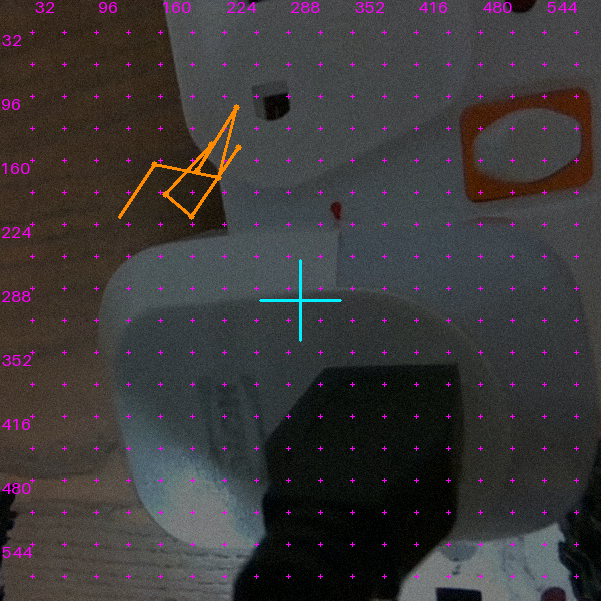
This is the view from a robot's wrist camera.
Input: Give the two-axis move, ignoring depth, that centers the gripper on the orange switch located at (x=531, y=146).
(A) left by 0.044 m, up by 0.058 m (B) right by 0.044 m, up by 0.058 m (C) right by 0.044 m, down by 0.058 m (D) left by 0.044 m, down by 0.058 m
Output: B
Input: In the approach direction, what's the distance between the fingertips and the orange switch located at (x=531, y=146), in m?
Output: 0.016 m
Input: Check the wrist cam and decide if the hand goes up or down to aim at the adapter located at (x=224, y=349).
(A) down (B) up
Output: B
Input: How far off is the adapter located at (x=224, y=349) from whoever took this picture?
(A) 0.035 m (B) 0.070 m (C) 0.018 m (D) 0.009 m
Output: B
